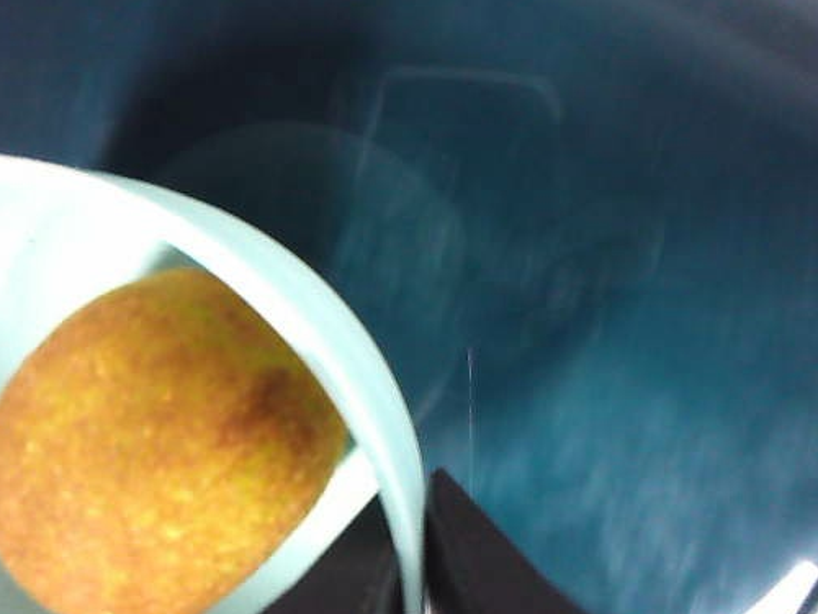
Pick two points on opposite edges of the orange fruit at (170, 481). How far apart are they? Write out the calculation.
True size: about 4.9 cm
Opposite edges: (37, 348), (256, 567)
Size in pixels = sqrt((256 - 37)^2 + (567 - 348)^2) = 310 px
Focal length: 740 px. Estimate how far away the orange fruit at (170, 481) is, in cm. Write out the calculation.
Depth = focal length * true size / size in pixels = 740 * 4.9 / 310 = 11.7 cm
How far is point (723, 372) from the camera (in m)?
0.175
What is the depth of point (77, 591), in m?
0.113
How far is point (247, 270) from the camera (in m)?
0.084
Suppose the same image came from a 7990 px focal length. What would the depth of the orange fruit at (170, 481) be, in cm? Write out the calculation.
Depth = focal length * true size / size in pixels = 7990 * 4.9 / 310 = 126.3 cm
